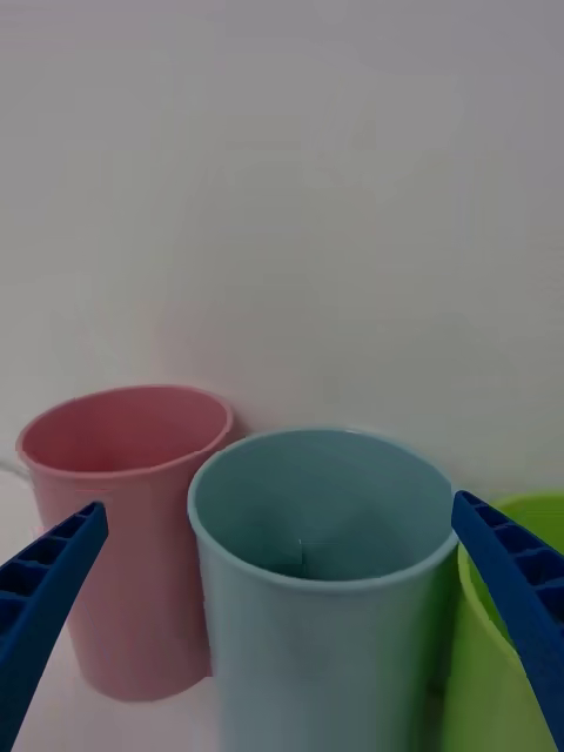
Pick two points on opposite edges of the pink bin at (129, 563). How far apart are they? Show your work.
Real span ≈ 26.7 cm
Opposite edges: (114, 390), (197, 682)
Span in the image = √((197 − 114)² + (682 − 390)²) = 304 px
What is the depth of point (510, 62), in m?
0.25
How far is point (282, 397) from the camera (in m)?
0.39
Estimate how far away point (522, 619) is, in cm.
9.7
